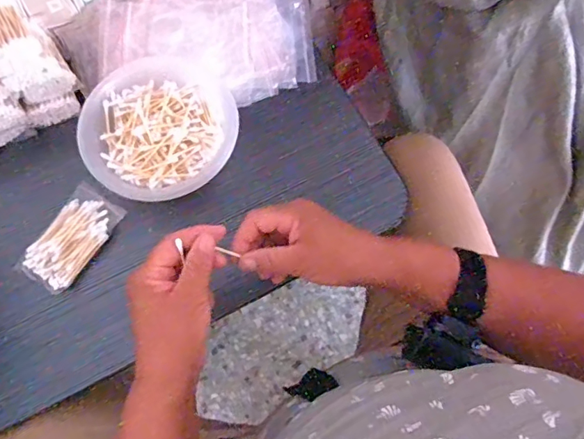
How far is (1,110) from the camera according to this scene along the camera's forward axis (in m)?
0.504

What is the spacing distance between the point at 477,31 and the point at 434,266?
325 mm

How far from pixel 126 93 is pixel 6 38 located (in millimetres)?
123

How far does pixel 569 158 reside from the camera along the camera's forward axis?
0.630 metres

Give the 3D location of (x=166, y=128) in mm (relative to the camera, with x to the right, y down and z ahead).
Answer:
(-135, -98, 498)

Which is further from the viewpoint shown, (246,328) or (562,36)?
(246,328)

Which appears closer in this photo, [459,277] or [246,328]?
[459,277]

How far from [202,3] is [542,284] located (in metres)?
0.477

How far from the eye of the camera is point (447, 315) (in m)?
0.393

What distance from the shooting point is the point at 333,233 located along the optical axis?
397 mm

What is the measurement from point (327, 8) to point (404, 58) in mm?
191

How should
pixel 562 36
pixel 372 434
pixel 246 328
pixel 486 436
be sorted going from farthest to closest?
pixel 246 328 > pixel 562 36 > pixel 372 434 > pixel 486 436

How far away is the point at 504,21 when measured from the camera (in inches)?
20.96

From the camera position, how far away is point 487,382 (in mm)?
304

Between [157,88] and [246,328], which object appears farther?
[246,328]

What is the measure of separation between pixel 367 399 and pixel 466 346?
95 mm

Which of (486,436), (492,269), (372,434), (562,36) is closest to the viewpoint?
(486,436)

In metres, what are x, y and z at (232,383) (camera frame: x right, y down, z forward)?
(-0.120, 0.331, 0.941)

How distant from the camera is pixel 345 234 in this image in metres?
0.397

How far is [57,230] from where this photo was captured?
1.675 ft

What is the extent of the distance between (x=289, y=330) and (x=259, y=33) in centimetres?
61.3

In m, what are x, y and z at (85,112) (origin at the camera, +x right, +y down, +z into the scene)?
(-0.224, -0.116, 0.501)

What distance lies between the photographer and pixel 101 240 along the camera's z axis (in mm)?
509
